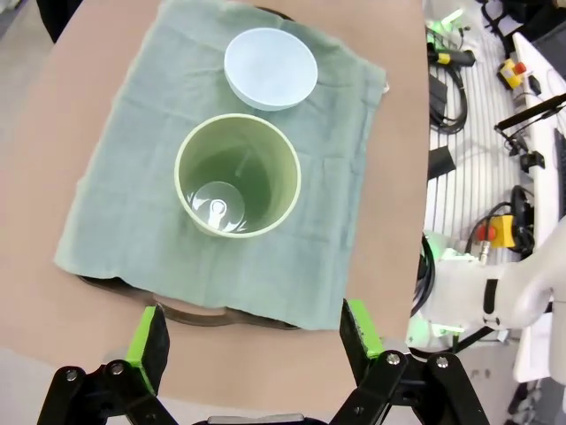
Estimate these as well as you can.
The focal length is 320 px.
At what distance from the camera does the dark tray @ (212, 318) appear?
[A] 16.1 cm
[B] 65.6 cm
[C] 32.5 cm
[C]
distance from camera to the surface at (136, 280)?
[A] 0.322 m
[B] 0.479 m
[A]
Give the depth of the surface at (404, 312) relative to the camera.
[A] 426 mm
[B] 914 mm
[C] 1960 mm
[A]
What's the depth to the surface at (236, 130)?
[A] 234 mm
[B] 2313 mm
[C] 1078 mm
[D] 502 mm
[A]
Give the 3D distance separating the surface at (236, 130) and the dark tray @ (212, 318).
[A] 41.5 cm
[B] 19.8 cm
[B]
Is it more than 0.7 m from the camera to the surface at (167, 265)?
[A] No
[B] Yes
[A]
